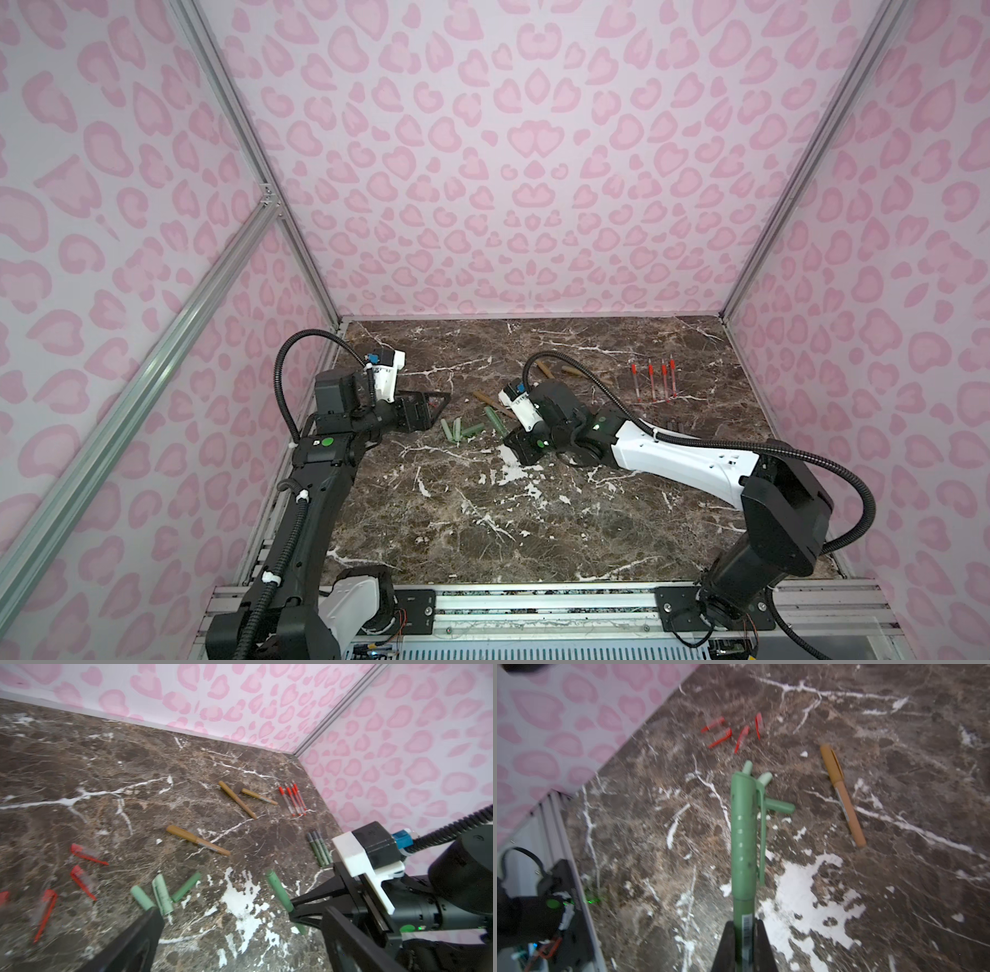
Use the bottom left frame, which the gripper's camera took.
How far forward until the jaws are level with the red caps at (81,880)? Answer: approx. 0.113 meters
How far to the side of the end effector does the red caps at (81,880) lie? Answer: left 0.210 meters
